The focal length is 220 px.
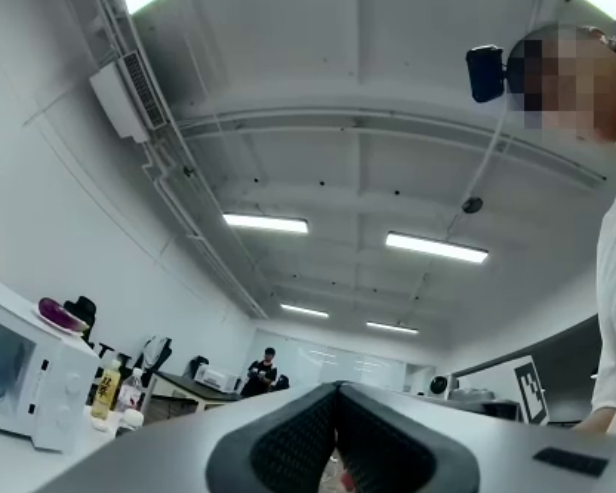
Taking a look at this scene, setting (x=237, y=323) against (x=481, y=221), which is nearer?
(x=481, y=221)

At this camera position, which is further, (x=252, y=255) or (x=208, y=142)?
(x=252, y=255)

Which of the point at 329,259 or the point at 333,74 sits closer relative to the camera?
the point at 333,74

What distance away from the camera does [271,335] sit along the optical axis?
19.931 ft

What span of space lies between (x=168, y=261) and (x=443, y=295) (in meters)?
5.64

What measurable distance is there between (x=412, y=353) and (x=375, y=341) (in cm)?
110.4

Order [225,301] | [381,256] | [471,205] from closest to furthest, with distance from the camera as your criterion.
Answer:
1. [471,205]
2. [381,256]
3. [225,301]

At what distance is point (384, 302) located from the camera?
18.001 ft

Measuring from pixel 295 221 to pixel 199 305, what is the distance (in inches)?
118.42

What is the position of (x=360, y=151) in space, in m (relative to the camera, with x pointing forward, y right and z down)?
(2.576, 0.603, -1.147)

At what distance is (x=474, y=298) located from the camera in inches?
164.71

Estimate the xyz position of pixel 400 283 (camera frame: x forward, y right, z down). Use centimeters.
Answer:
(469.1, 207.2, 80.4)

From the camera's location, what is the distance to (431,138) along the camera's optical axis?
6.619 feet

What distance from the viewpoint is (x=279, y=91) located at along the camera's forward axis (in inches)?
83.65

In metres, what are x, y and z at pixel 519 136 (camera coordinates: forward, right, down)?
(1.596, 2.034, -1.195)

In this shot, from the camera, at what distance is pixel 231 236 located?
4.69 meters

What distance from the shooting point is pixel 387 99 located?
74.48 inches

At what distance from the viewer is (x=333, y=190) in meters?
3.21

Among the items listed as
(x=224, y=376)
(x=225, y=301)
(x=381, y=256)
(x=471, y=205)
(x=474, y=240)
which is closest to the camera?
(x=471, y=205)

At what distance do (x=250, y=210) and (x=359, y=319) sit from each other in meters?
4.17

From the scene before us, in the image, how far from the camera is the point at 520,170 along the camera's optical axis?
1.90 meters

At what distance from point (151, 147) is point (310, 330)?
545.0 cm

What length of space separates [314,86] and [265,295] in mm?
5577
